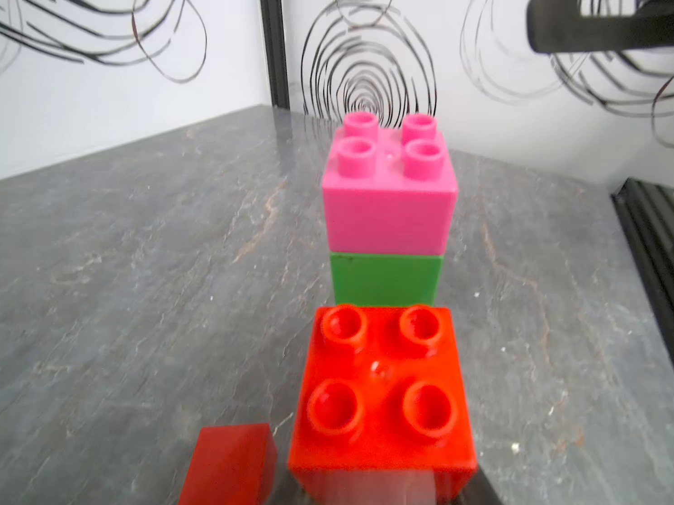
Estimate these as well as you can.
If an editor dragged the two together until they overlapped, respecting occlusion by depth, which of the green brick at pixel (373, 279) or the small red studded plastic brick at pixel (382, 445) would stay fully visible?
A) the green brick B) the small red studded plastic brick
B

If the small red studded plastic brick at pixel (382, 445) were moved to exactly where the green brick at pixel (373, 279) is, would it look smaller in the photo?
A) no B) yes
B

